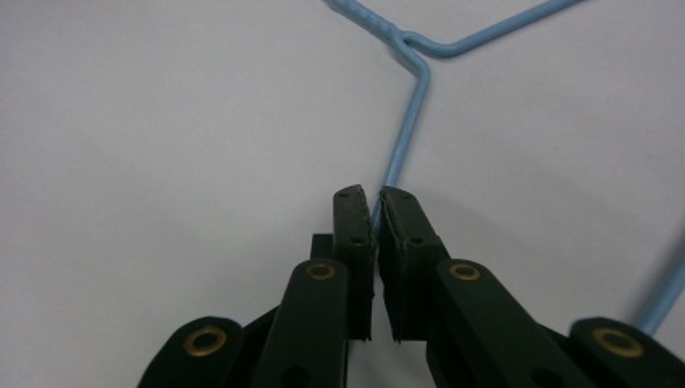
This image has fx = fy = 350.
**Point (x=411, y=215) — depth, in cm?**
8.1 centimetres

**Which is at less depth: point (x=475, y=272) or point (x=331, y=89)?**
point (x=475, y=272)

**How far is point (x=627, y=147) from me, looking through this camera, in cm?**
11.6 centimetres

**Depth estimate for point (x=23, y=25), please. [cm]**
15.1 centimetres

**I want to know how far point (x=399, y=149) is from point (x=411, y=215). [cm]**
4.3 centimetres

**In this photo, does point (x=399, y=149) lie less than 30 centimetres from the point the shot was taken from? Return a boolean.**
true

